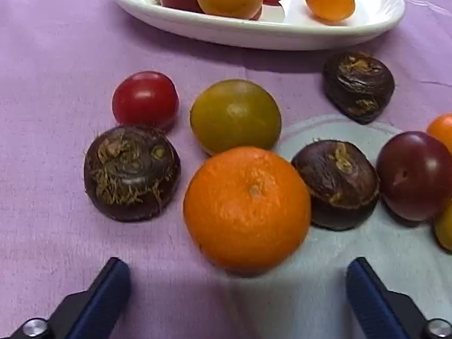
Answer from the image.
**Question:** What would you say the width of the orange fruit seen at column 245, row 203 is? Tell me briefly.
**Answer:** Best guess: 4.2 centimeters.

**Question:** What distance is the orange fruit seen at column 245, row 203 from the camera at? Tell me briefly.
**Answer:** Depth: 10.2 centimeters.

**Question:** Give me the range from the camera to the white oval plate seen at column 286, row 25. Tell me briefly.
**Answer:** Somewhere near 15.8 centimeters.

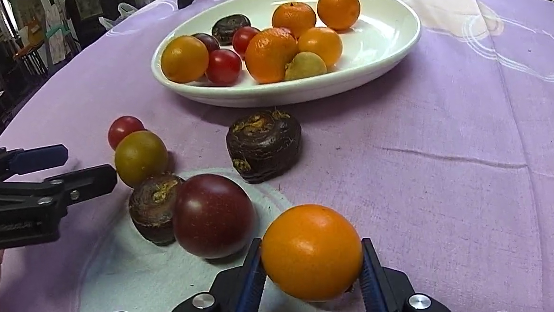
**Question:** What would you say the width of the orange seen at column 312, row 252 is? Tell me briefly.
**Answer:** Best guess: 3.6 centimeters.

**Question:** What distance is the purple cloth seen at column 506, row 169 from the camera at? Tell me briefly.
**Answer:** Depth: 15.9 centimeters.

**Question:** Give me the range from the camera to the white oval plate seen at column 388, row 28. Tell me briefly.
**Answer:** Somewhere near 26.6 centimeters.

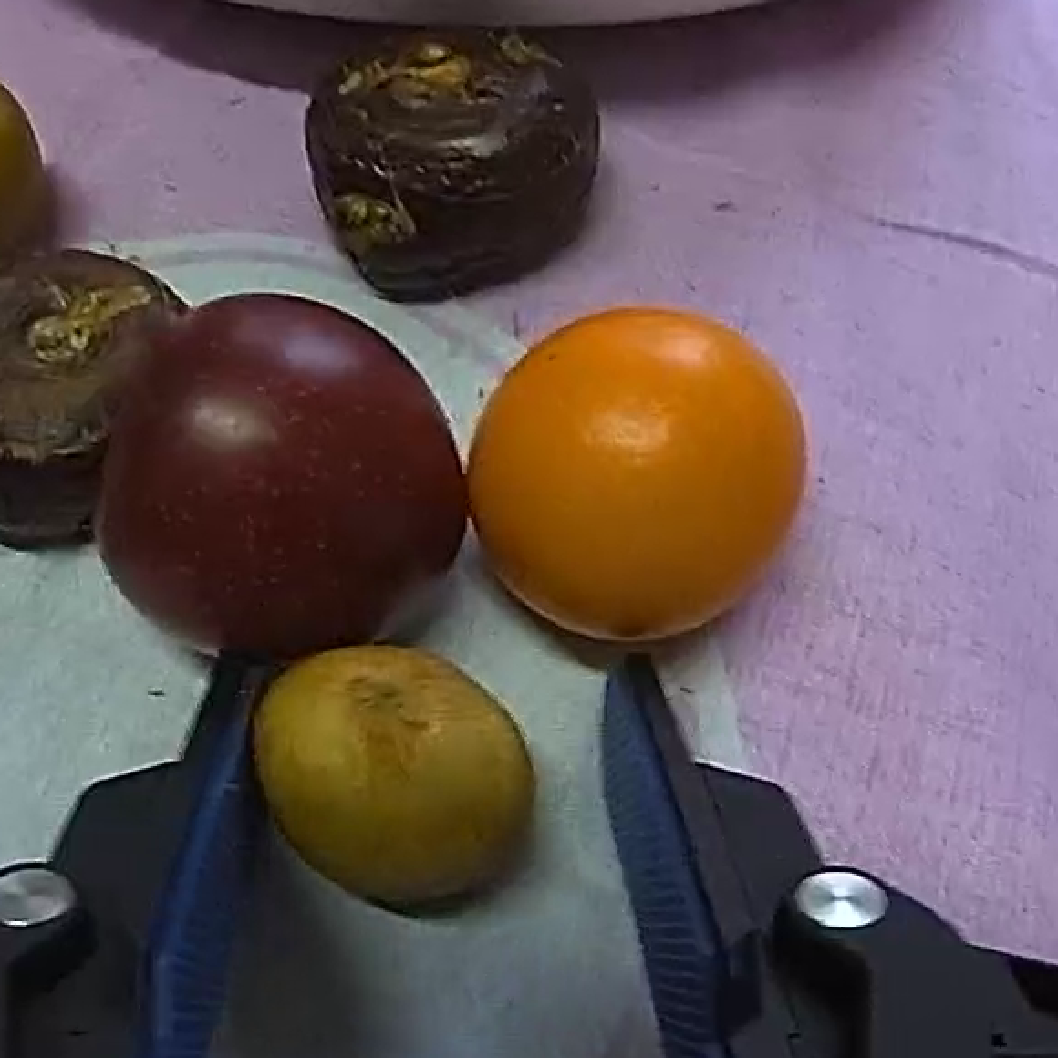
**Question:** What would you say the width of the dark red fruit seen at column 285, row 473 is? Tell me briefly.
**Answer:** Best guess: 3.9 centimeters.

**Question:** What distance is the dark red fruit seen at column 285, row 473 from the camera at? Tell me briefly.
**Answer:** Depth: 11.0 centimeters.

